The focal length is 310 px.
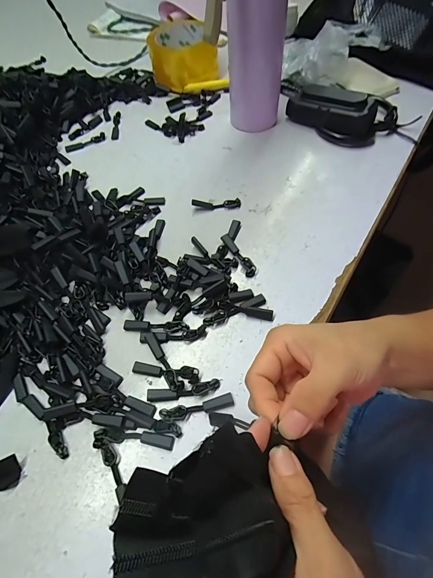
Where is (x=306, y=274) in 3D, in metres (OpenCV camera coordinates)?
(0.087, -0.013, 0.296)

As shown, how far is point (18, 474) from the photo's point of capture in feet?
0.72

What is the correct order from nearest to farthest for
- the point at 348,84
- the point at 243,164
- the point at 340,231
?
the point at 340,231, the point at 243,164, the point at 348,84

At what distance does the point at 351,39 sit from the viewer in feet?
1.40

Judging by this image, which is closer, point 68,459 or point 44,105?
point 68,459

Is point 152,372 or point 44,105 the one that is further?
point 44,105

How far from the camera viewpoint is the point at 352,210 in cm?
33.7

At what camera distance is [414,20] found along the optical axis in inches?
16.75

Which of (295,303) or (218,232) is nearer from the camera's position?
(295,303)

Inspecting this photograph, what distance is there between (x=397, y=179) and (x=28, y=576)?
1.559ft

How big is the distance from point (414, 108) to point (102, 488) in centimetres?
59.6

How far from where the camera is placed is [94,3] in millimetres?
790

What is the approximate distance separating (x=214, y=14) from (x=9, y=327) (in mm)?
340

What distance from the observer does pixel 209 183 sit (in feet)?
1.21

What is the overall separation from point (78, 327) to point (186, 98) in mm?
377

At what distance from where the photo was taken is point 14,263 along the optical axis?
301 millimetres

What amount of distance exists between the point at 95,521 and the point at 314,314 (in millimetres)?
227

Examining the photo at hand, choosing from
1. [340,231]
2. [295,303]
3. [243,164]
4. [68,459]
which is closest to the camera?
[68,459]

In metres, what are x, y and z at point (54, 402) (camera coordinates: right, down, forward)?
(-0.128, 0.090, 0.241)

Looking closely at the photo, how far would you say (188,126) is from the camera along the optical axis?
428mm

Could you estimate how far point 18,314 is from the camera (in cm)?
27.5

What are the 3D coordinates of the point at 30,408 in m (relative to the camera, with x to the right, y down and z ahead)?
(-0.148, 0.095, 0.242)

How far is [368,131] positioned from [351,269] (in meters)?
0.20
